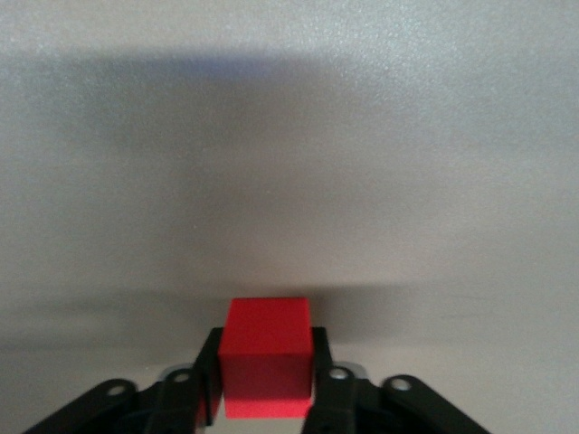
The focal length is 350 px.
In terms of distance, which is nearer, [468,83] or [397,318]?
[468,83]

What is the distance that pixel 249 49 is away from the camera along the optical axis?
11.8cm

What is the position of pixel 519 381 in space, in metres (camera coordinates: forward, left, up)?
(0.178, -0.117, -0.083)

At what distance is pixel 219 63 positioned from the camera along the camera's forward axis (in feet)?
0.39

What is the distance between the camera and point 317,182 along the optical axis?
0.14 m

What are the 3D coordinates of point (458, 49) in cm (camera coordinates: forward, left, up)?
(11.9, -5.7, 5.8)

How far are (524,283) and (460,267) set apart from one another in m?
0.03

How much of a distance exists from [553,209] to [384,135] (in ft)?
0.26

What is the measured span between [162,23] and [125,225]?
77 millimetres

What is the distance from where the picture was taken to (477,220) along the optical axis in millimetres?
143

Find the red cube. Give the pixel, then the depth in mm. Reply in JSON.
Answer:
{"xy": [267, 357], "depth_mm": 127}

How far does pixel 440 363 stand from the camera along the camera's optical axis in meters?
0.17

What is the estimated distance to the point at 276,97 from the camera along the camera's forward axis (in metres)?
0.12

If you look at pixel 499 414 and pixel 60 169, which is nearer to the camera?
pixel 60 169

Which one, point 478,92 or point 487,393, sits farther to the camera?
point 487,393

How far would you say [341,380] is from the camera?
11.3 cm

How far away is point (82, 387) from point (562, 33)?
9.92 inches

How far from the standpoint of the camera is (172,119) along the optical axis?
0.414 feet
